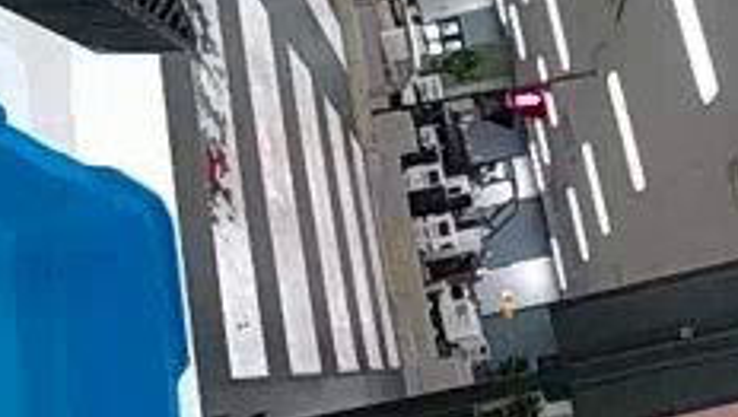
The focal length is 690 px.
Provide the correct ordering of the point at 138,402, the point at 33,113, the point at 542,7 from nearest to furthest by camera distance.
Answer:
the point at 138,402, the point at 33,113, the point at 542,7

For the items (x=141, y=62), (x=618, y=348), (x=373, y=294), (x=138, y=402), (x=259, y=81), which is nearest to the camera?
(x=138, y=402)

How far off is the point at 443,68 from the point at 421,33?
433 millimetres

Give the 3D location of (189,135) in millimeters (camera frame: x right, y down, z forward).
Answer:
(-687, -281, 2791)

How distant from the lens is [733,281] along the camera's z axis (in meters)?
1.63

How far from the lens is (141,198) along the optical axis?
0.47 m

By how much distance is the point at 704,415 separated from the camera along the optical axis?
2250mm

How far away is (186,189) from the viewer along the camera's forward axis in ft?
8.72

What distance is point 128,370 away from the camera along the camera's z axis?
1.512 ft

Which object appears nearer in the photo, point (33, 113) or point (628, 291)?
point (33, 113)

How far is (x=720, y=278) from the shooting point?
5.404 ft

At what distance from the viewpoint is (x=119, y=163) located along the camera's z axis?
608 mm

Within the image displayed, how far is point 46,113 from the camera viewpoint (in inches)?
20.39

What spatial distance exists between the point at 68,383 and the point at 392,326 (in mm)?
6481

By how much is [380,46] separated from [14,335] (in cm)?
703.1

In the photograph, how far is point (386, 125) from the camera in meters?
7.23

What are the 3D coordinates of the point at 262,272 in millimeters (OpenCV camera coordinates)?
(-487, 301, 3295)

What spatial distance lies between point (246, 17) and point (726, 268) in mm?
3005

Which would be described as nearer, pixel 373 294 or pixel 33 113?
pixel 33 113

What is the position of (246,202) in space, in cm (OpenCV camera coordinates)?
(-55.3, -2.6, 327.4)

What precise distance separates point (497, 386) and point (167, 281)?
4.106 feet

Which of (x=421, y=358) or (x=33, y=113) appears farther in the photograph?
(x=421, y=358)

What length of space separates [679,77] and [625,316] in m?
3.89
